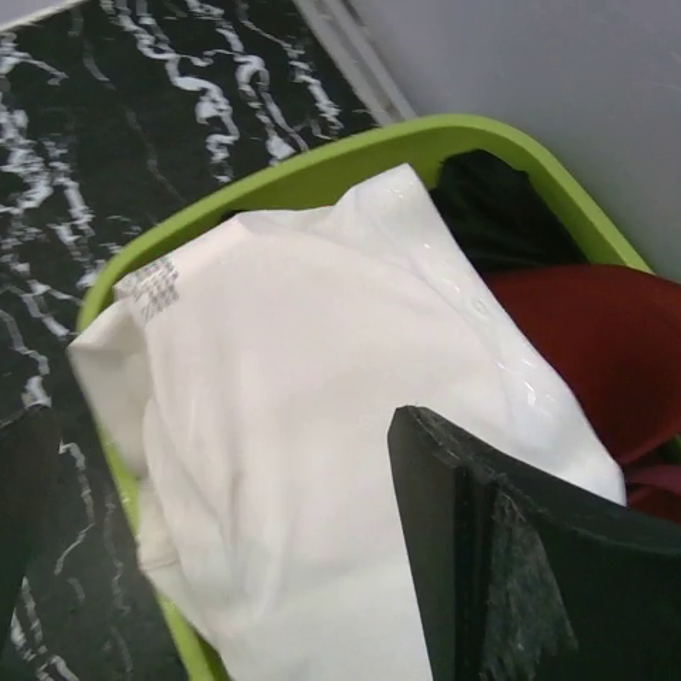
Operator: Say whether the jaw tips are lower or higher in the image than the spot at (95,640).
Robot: In the image, the jaw tips appear higher than the spot at (95,640).
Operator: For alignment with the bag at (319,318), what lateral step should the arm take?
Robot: It's 3.4 cm to the right.
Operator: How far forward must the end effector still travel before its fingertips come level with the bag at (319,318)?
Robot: 7.6 cm from the fingertips.
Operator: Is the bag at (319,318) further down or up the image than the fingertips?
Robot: In the image, the bag at (319,318) appears further up.
